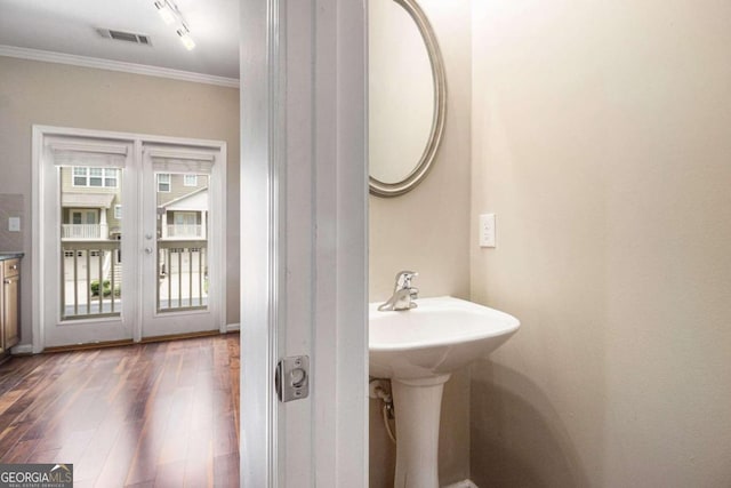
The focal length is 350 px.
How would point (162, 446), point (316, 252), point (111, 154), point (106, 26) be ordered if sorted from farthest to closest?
point (111, 154) > point (106, 26) > point (162, 446) > point (316, 252)

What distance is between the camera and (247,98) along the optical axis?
69cm

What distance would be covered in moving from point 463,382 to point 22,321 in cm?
382

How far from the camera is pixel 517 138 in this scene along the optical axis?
125 centimetres

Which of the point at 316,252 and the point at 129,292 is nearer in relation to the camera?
the point at 316,252

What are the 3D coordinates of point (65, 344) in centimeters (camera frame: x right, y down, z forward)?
(-280, 94, 331)

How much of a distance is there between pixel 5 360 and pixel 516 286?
158 inches

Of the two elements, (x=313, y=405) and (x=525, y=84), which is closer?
(x=313, y=405)

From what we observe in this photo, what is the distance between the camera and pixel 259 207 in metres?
0.55

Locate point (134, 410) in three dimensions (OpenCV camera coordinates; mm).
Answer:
(-1404, 1012, 2152)

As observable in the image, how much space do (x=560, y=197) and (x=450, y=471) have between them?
1130 mm

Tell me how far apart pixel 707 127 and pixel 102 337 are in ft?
14.4

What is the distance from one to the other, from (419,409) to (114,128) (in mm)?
3767

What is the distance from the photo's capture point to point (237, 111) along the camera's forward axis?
376cm

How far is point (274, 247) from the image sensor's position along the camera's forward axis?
47 cm

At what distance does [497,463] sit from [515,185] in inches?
40.8

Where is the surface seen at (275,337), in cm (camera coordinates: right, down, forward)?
(-12, 12, 47)

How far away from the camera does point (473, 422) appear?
4.75 ft

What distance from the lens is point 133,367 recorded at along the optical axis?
113 inches

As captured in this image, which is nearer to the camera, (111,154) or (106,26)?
(106,26)

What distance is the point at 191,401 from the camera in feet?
7.50

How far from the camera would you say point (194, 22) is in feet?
8.79

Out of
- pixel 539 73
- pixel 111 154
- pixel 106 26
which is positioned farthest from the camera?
pixel 111 154
